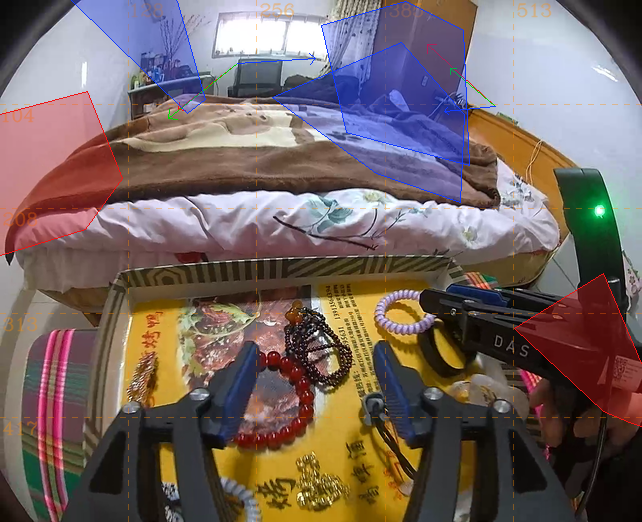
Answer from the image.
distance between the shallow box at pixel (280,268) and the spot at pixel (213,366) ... 0.095m
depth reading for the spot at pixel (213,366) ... 0.158m
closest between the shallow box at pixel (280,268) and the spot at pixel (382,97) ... the shallow box at pixel (280,268)
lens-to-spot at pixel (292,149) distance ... 0.588m
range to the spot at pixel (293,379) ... 0.162m
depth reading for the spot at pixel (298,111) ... 1.212m
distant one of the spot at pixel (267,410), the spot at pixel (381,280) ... the spot at pixel (381,280)
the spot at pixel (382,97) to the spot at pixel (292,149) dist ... 1.381m
